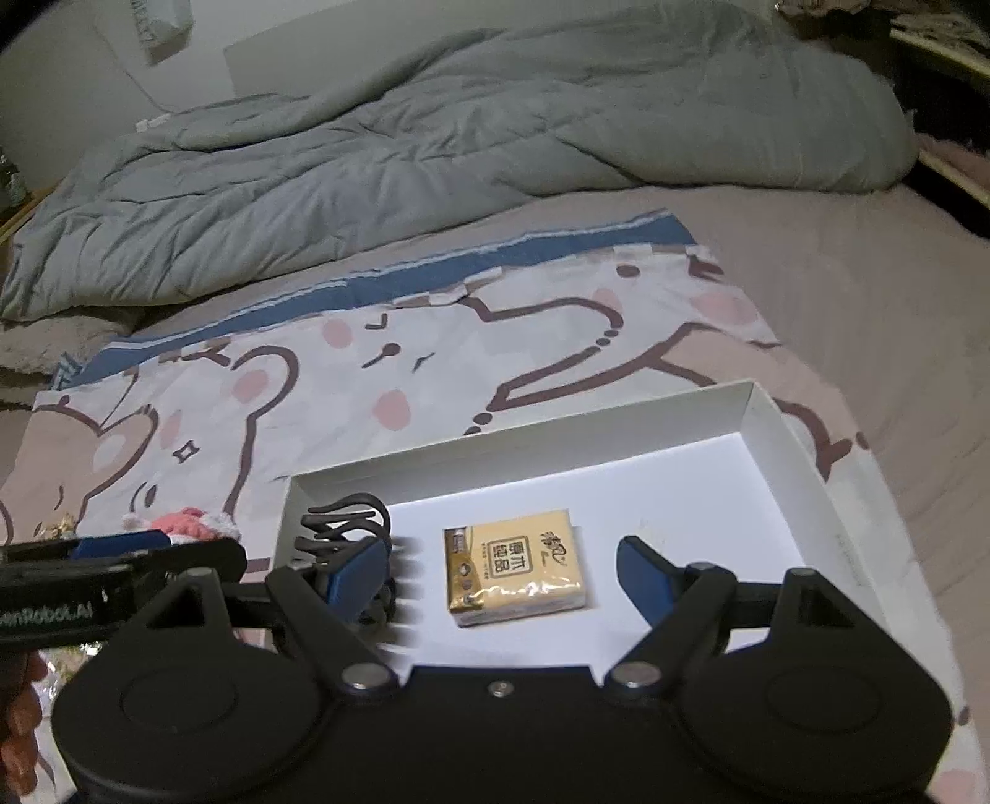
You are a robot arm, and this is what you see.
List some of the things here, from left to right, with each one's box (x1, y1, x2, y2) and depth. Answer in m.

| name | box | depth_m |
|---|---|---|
| gray comforter | [0, 0, 915, 320] | 0.563 |
| cartoon print blanket | [0, 244, 964, 711] | 0.384 |
| pink plush toy | [123, 507, 241, 544] | 0.269 |
| yellow tissue pack | [444, 510, 586, 627] | 0.239 |

